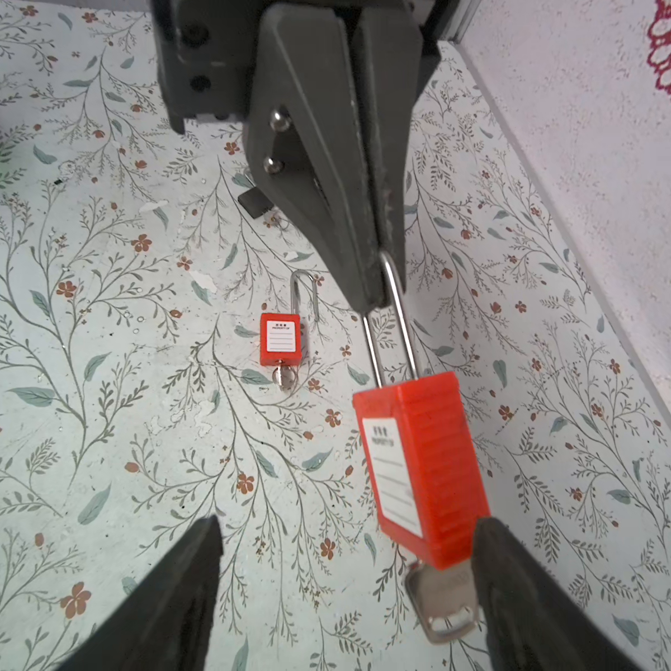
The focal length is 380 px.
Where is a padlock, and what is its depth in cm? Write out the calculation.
Location: (279, 327)
Edge pixels: (260, 317), (301, 332)
Size in the image = sqrt((301 - 260)^2 + (332 - 317)^2) = 44 px
True size ≈ 4.2 cm
Depth = focal length * true size / size in the image = 380 * 4.2 / 44 = 36.3 cm
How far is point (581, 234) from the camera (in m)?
0.596
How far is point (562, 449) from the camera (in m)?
0.428
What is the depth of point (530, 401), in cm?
44.1
